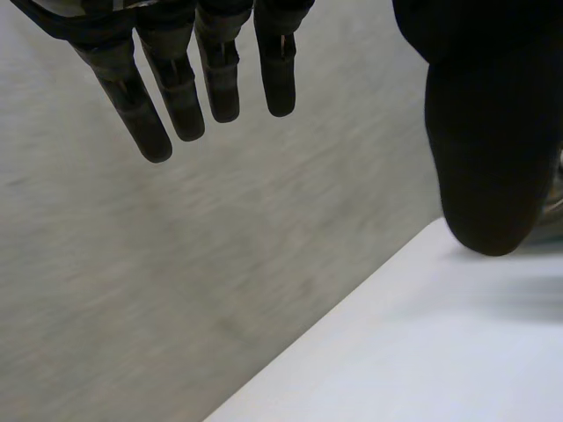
In the depth comparison of the point at (544,299) and the point at (301,148), the closer one is the point at (544,299).
The estimated distance from the point at (301,148) to the point at (442,293) is 42.4 cm.
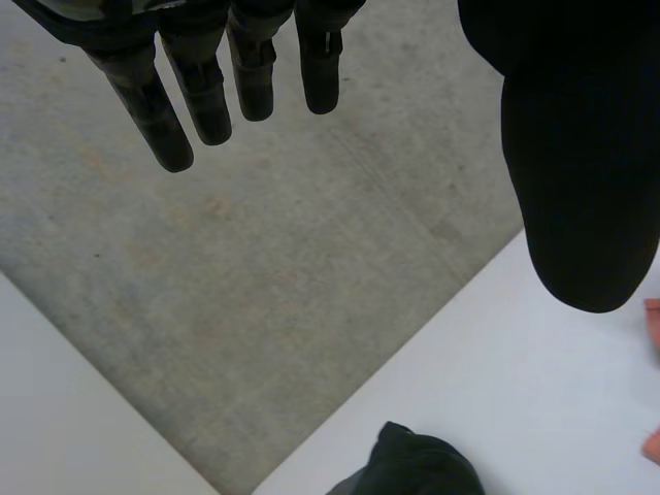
The estimated distance from the point at (282,206) to the point at (306,227) is 5.6 cm.
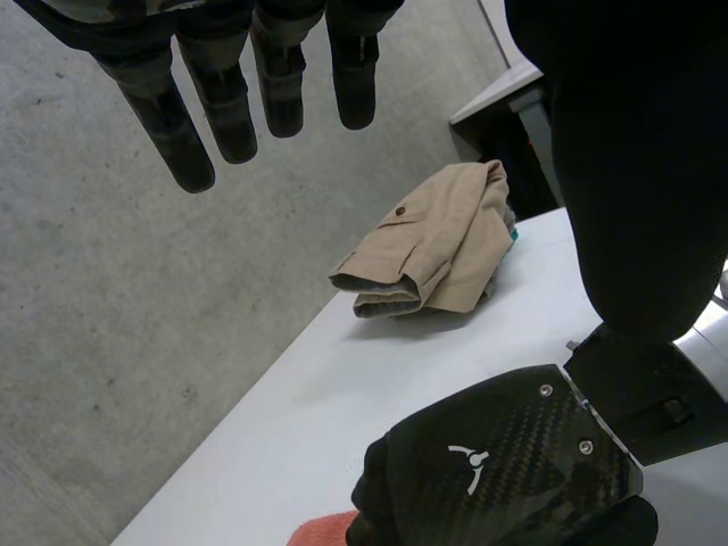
The estimated distance from the point at (215,213) to the point at (259,371) is 31.1 cm.
